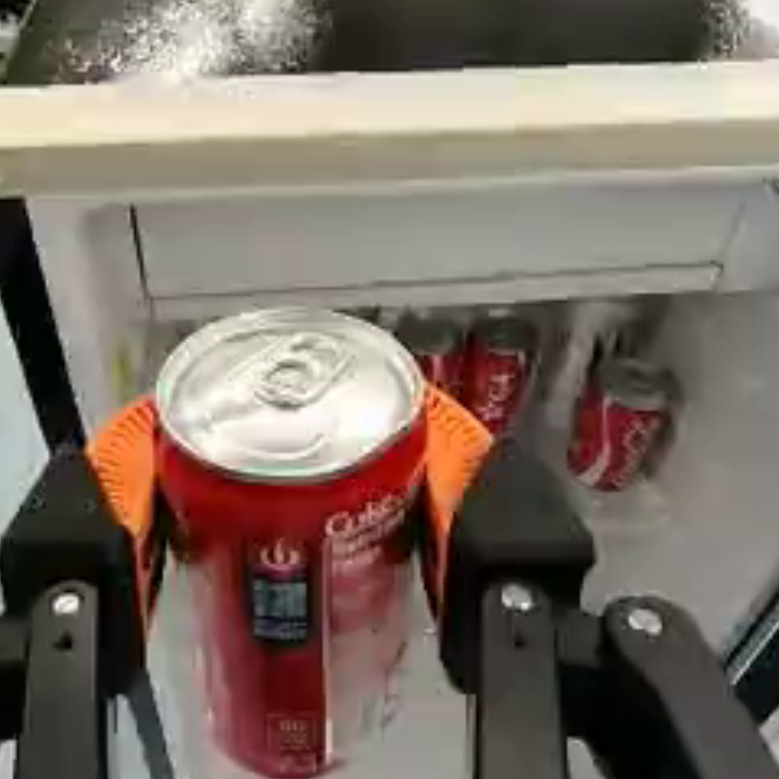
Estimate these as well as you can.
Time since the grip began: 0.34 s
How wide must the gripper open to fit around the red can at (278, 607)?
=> 4.7 centimetres.
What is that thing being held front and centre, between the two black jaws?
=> It is a red drink can with a silver top.
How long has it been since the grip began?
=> 0.34 s
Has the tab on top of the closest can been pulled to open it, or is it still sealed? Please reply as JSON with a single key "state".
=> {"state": "sealed"}
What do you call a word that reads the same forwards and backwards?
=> A palindrome
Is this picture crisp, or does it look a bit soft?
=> It looks soft and blurry, with smeared details and blocky compression.
